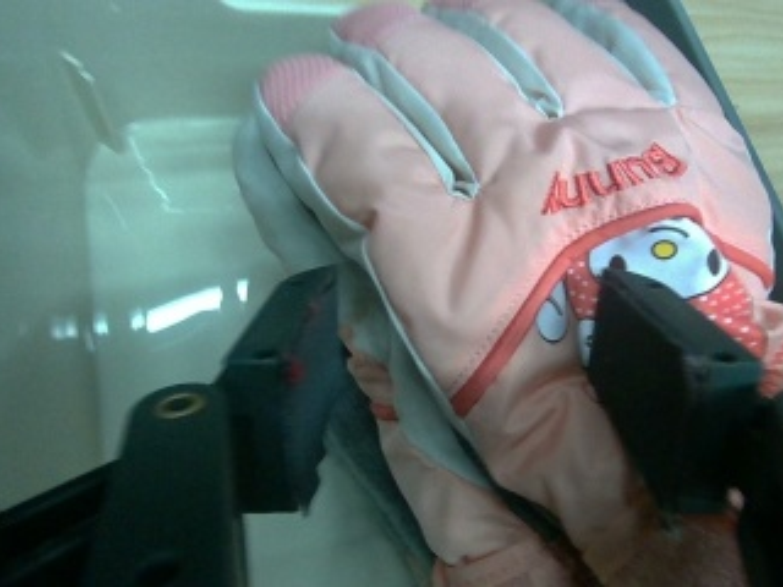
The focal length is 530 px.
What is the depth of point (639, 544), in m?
0.080
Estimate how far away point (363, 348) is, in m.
0.106
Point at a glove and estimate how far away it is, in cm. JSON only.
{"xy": [500, 155], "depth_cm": 9.3}
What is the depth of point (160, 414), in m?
0.064
